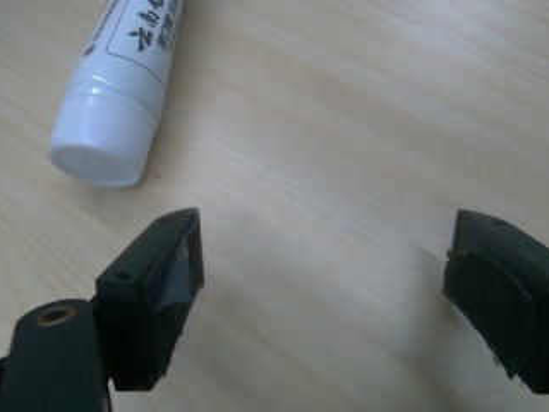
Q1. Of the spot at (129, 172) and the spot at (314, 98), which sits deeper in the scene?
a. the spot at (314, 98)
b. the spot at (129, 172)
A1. a

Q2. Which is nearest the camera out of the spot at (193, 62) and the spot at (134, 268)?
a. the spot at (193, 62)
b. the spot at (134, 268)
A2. b

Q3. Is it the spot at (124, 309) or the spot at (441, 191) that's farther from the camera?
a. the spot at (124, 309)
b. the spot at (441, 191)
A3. b

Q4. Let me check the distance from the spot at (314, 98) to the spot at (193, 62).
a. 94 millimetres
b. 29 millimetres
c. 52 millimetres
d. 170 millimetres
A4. c

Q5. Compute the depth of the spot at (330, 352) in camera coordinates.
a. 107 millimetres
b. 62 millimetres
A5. a

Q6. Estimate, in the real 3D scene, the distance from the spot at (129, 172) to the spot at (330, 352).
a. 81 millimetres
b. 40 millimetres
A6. a

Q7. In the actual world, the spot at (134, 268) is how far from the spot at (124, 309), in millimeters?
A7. 7 millimetres

